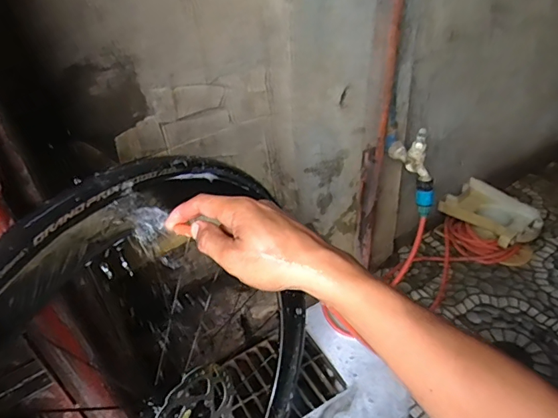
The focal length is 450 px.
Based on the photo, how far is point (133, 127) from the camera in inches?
29.01

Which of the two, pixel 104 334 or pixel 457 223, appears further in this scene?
pixel 457 223

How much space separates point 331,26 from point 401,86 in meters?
0.255

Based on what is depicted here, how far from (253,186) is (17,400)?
39.7 centimetres

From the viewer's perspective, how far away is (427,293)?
3.789 ft

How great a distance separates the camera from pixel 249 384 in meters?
1.011

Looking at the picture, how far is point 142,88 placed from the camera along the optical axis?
0.713 m

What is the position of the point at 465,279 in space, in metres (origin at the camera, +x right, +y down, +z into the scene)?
(0.485, 0.184, 1.182)

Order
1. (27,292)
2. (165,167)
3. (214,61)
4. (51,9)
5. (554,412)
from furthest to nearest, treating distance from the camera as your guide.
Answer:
1. (214,61)
2. (51,9)
3. (165,167)
4. (27,292)
5. (554,412)

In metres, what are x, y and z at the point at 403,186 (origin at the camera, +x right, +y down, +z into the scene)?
(0.318, -0.057, 1.158)

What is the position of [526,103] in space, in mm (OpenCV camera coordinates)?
(751, -321, 1375)

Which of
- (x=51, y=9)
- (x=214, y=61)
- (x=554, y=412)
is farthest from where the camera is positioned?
(x=214, y=61)

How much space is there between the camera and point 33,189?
0.458m

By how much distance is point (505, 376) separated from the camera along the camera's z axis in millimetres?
341

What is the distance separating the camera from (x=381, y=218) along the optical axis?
1124 millimetres

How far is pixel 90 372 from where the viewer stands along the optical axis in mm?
529

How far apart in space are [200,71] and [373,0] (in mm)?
316

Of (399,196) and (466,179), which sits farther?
(466,179)

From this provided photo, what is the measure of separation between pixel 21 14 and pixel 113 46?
0.386 ft

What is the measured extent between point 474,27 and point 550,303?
0.686 meters

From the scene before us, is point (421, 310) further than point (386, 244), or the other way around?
point (386, 244)

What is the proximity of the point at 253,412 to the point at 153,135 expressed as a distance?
0.606 metres

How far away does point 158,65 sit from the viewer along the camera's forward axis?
712 mm
